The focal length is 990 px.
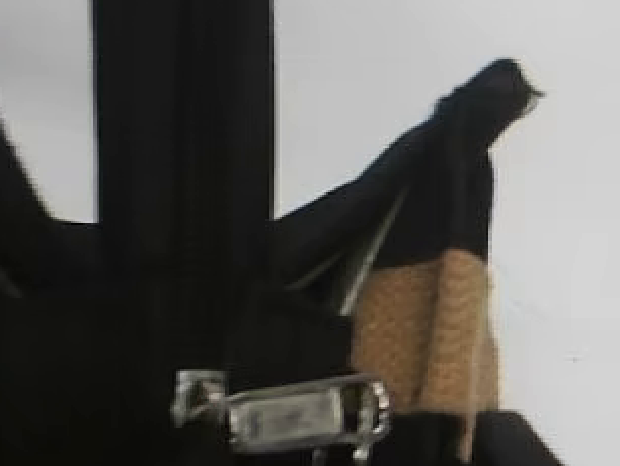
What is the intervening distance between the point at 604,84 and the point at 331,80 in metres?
0.121

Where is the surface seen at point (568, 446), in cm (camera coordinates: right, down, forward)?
(9.0, 7.4, 33.7)

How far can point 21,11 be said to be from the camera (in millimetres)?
326

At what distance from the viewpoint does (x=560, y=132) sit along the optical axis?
38.5 cm

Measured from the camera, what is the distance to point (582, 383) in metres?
0.348

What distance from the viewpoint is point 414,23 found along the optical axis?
1.243 ft

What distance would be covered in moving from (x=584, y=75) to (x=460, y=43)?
2.20 inches

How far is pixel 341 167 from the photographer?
34.6 cm

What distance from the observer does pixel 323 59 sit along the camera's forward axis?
0.359 meters

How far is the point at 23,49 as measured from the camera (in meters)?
0.321

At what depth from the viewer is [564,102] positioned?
0.391m

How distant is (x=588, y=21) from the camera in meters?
0.411

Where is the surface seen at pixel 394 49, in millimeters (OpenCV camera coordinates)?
(31, -68, 371)

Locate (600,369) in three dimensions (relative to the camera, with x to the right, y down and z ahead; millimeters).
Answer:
(105, 50, 354)
